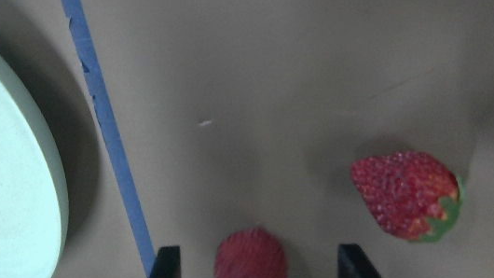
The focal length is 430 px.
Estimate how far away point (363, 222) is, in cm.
18.2
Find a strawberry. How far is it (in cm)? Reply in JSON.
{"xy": [409, 192], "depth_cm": 14.4}
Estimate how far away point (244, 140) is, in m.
0.184
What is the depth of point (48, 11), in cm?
18.8
